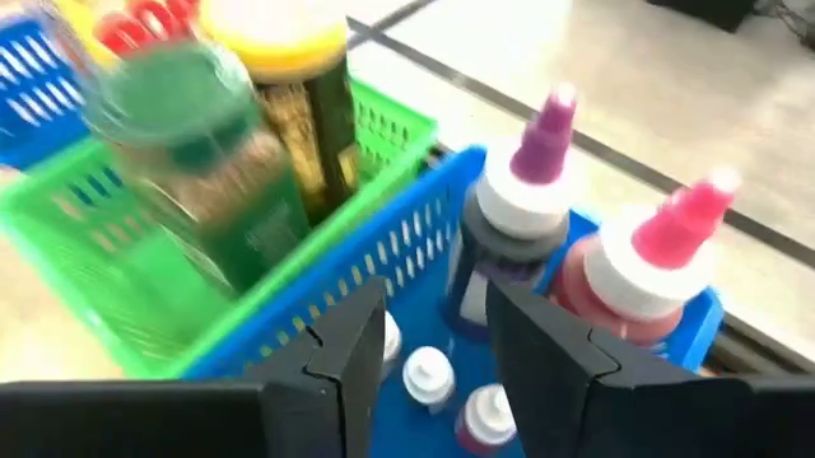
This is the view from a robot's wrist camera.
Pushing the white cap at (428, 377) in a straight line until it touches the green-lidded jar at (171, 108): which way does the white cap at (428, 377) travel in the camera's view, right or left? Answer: left
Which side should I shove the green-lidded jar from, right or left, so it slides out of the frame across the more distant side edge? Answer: left
